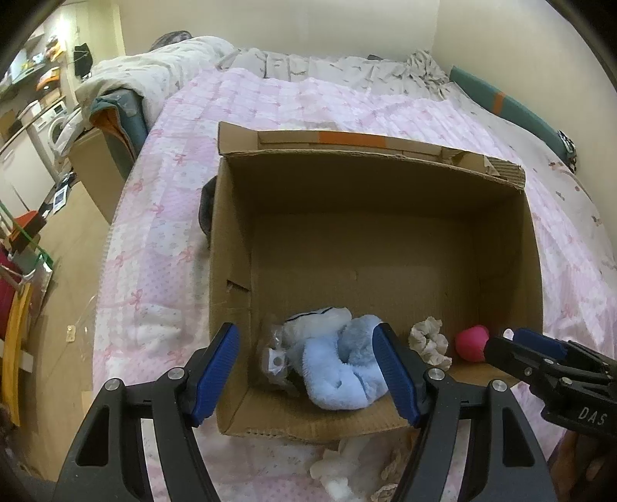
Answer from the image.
Operator: How much distance separates the camera from point (391, 96)?
Robot: 68.6 cm
Operator: Which is nearest the camera out of point (233, 224) and point (170, 341)?
Robot: point (233, 224)
Operator: Give the depth of point (317, 326) relative to the camera.
Robot: 18.4 cm
Operator: How far away from the viewer does point (154, 292) sit?
Robot: 23.2 cm
Operator: what depth is point (282, 455) at
Robot: 15.8 cm
Operator: Along the viewing direction, how far away is point (440, 105)?
Robot: 67.7 cm
Operator: Point (317, 326) is how far from point (440, 105)?
Robot: 98.6 cm
